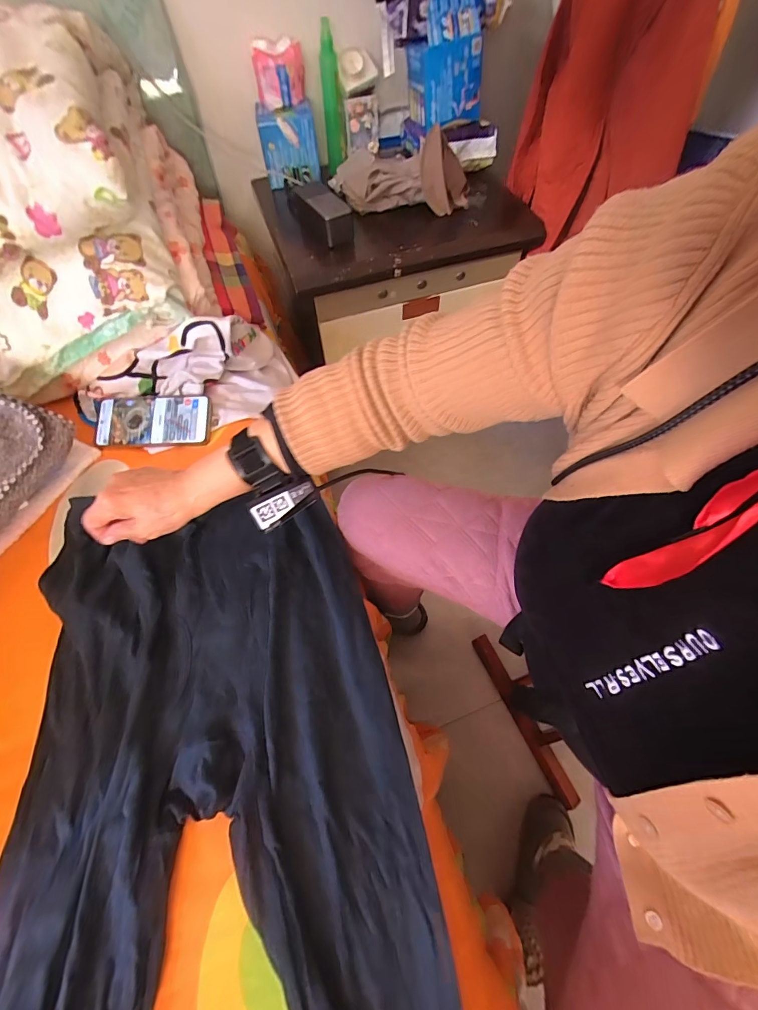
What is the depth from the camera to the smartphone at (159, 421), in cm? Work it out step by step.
Edge pixels: (96, 422), (209, 422)
Real size across the line of sight ≈ 16.6 cm
Size in pixels = 209 - 96 = 113 px
Focal length ≈ 390 px
Depth = focal length * real size / size in pixels = 390 * 16.6 / 113 = 57.3 cm
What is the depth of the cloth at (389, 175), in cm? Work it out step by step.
Edge pixels: (329, 183), (467, 183)
Real size across the line of sight ≈ 28.4 cm
Size in pixels = 467 - 329 = 138 px
Depth = focal length * real size / size in pixels = 390 * 28.4 / 138 = 80.3 cm
